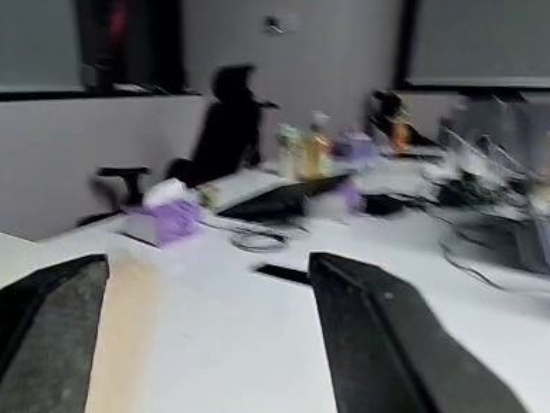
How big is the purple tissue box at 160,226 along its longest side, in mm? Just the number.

142

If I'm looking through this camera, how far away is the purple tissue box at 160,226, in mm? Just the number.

749

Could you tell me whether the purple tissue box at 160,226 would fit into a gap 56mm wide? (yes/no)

No

